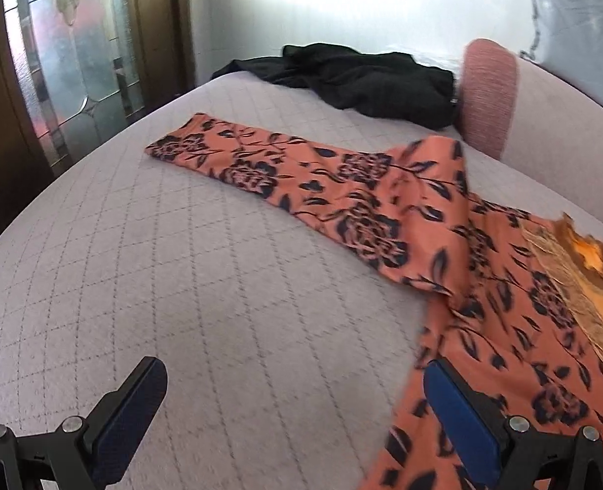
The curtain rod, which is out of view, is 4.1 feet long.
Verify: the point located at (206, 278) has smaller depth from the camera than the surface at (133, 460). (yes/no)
No
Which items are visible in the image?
Floral garment, black cloth, quilted surface, decorative glass panel, gripper fingers
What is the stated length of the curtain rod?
The curtain rod is stated to be 4.1 feet long.
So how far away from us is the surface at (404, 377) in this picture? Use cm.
17.2 cm
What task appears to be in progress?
The gripper appears to be handling or folding a garment.
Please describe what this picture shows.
An orange-red garment with a dark floral pattern lies on a light, quilted surface with a black cloth behind it, while gripper fingers are visible at the lower edge.
